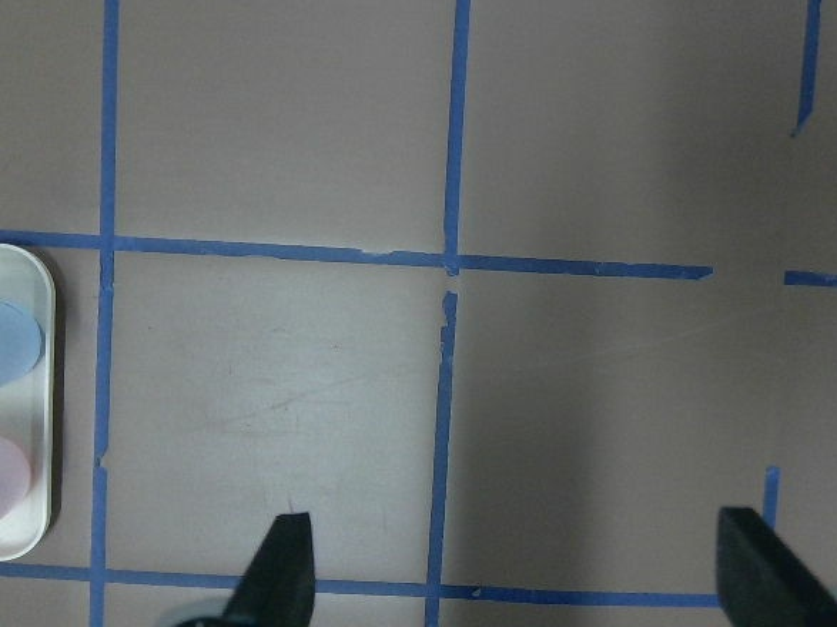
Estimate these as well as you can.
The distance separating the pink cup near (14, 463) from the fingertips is 43.7 centimeters.
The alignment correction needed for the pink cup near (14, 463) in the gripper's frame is 32.1 centimeters left and 9.6 centimeters down.
